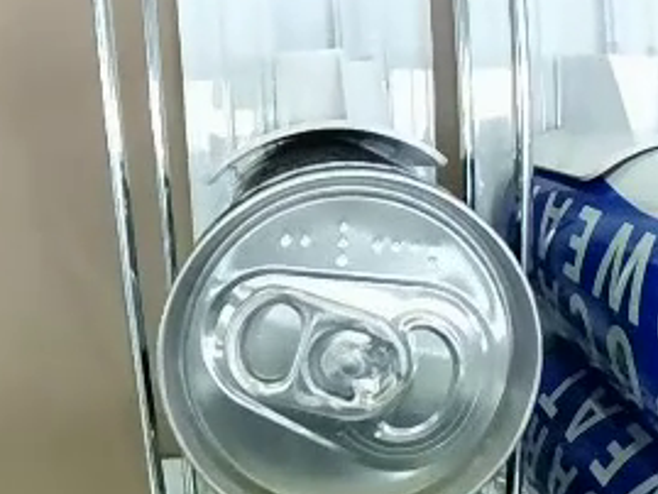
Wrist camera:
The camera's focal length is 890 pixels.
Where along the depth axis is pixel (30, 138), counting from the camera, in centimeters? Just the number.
23.3

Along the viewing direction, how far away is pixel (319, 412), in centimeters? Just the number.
11.9

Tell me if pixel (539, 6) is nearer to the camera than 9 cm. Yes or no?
No.

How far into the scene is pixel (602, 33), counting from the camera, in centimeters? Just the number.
22.9

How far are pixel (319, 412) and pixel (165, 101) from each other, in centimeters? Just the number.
13.7

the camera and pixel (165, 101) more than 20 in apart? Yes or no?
No.

